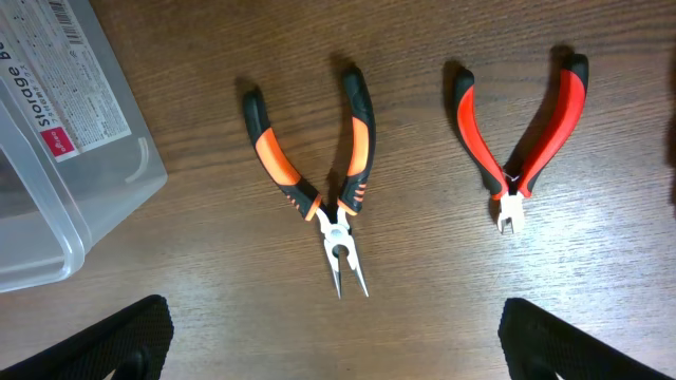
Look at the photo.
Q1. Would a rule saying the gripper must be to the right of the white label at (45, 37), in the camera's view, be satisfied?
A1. Yes.

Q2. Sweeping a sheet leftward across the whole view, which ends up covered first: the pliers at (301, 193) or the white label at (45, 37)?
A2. The pliers.

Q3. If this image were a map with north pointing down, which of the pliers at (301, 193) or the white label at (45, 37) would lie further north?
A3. The pliers.

